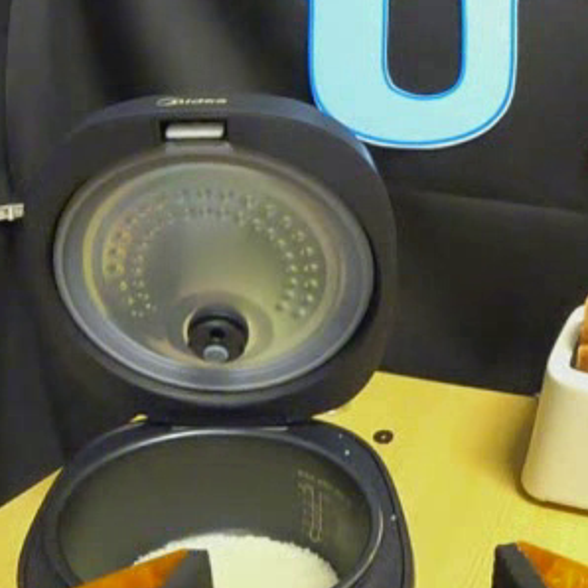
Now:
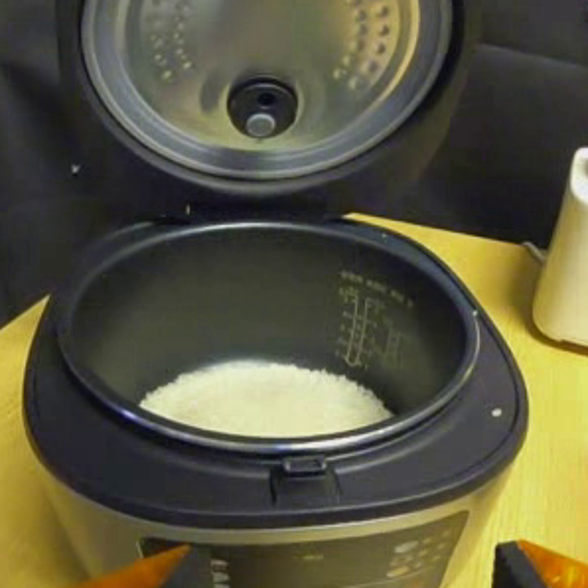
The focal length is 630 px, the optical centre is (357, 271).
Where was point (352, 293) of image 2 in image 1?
[307, 486]
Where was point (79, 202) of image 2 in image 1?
hidden
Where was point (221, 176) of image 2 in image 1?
[192, 390]
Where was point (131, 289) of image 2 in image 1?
[117, 486]
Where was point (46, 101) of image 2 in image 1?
hidden
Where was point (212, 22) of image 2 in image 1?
[163, 269]
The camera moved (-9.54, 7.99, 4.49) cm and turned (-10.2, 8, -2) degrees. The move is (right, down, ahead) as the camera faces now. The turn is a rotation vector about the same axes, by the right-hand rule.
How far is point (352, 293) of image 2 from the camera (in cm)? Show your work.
In image 1: (307, 486)
Lens distortion: too large to triangulate
Depth ≈ 39.1 cm
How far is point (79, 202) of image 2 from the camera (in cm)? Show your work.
In image 1: hidden, so can't triangulate
Depth ≈ 90.1 cm
